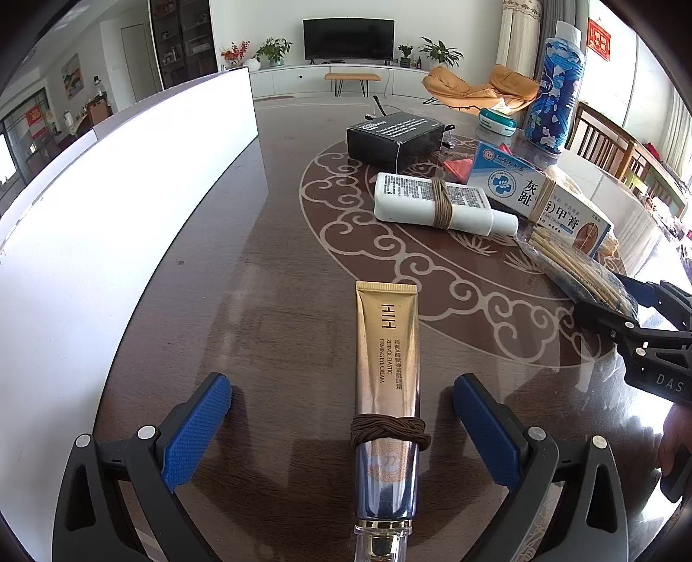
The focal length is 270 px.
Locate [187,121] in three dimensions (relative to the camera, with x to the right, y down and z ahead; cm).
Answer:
(-12.4, -14.6, 15.4)

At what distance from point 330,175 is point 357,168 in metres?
0.029

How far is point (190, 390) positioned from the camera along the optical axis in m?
0.111

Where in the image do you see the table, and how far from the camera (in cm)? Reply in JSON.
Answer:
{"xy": [267, 267], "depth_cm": 15.4}

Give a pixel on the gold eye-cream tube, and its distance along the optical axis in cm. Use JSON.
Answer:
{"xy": [386, 380], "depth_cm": 10.0}

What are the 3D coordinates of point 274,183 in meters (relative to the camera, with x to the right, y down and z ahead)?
(-0.055, -0.101, 0.210)

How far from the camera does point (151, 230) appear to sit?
0.147 m

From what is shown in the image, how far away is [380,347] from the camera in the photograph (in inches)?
4.36

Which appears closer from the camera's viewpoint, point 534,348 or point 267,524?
point 267,524

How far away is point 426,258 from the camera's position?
157mm

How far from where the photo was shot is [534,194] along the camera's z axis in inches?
6.10

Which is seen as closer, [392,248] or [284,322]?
[284,322]

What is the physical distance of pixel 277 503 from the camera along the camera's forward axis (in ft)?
0.275

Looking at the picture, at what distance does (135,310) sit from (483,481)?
0.217 metres

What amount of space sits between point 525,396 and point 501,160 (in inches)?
6.56

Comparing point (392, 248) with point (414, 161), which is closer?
point (392, 248)

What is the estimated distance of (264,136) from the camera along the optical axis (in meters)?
0.286

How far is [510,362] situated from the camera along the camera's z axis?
11.7 centimetres

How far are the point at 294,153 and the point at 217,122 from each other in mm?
89
